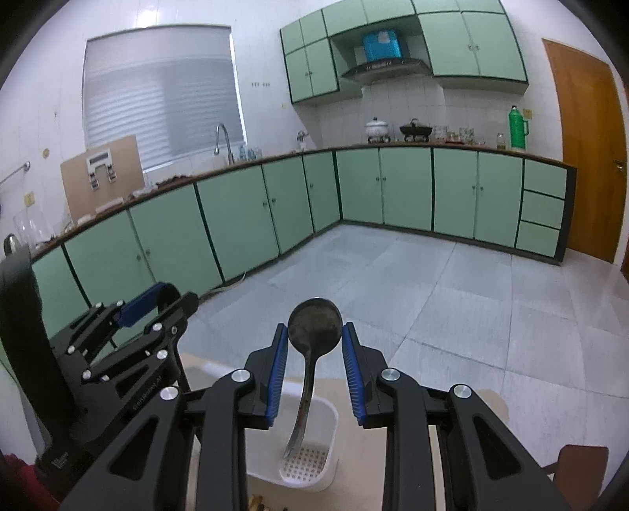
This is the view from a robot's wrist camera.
I need to know if the dull grey metal spoon at (313, 326) is closer than 21 centimeters to the camera. Yes or no? -> Yes
Depth estimate for the pale tiled floor at (452, 307), please. Use centimeters. Round it. Just the number. -> 108
The surface at (160, 285) or the surface at (212, 403), farther from camera? -> surface at (160, 285)
